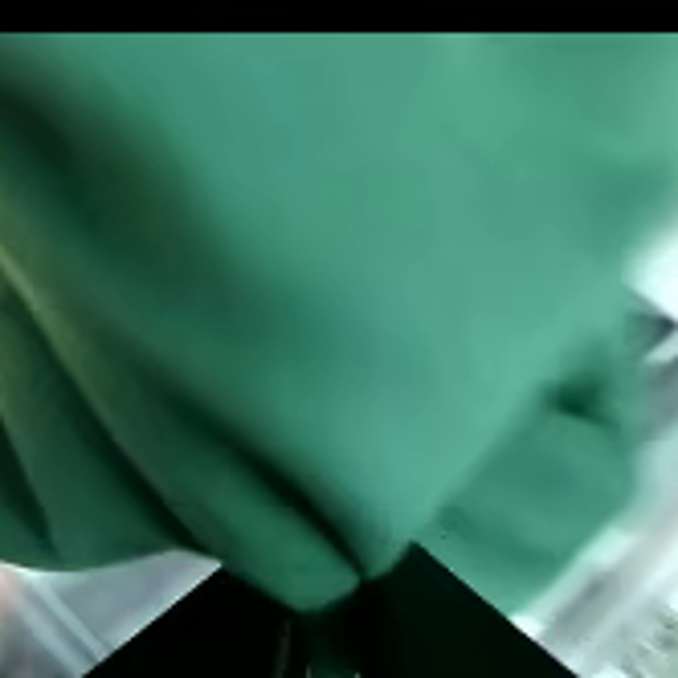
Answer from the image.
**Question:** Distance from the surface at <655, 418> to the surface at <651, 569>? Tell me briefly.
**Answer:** Just about 3.7 in.

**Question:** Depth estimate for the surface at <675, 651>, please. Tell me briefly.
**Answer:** It's about 16.4 in away.

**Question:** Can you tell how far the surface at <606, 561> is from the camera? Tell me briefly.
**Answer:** That's 16.0 in.

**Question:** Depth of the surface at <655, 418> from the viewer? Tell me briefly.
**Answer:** I'd estimate 14.9 in.

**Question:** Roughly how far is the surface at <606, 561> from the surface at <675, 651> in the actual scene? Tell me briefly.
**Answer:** Best guess: 2.1 in.

